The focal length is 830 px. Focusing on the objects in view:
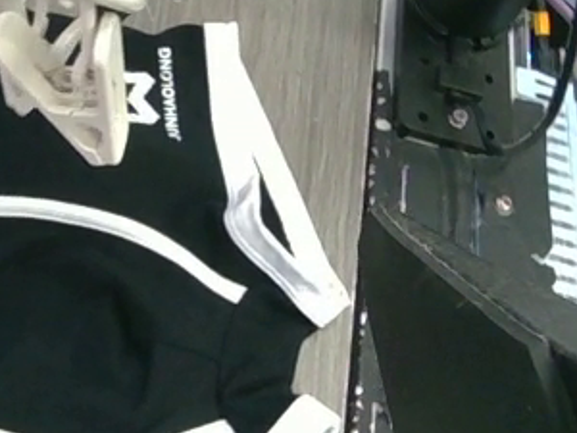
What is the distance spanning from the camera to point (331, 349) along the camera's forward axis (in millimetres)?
423

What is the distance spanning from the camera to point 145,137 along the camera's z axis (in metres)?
0.431

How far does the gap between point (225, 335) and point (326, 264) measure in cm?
6.9

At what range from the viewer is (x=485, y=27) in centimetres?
50.7

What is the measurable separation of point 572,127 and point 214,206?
239 mm

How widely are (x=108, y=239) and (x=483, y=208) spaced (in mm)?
213

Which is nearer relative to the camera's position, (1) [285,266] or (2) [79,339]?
(2) [79,339]

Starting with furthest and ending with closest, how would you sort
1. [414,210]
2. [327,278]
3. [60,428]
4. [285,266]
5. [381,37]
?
[381,37] → [414,210] → [327,278] → [285,266] → [60,428]

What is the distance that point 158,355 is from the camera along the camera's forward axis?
1.236 feet

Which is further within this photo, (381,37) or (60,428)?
(381,37)

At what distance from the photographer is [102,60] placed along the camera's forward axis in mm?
180

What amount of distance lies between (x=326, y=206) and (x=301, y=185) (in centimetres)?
1.7

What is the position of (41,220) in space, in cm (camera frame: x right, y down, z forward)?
(-11.9, 0.2, 38.9)

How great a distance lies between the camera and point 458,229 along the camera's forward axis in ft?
1.556

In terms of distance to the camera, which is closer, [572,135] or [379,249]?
[379,249]

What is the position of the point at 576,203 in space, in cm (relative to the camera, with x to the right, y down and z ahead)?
(16.0, -0.9, 50.6)

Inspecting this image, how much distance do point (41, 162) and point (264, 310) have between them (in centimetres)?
13.1

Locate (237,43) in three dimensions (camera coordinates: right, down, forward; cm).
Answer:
(-2.9, -9.6, 45.6)

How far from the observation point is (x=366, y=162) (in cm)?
47.7

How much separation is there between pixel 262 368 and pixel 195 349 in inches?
1.27

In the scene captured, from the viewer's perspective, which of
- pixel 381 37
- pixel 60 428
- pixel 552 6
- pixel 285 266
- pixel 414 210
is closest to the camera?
pixel 60 428

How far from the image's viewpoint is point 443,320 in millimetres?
114

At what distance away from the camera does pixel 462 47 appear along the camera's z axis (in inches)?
20.35
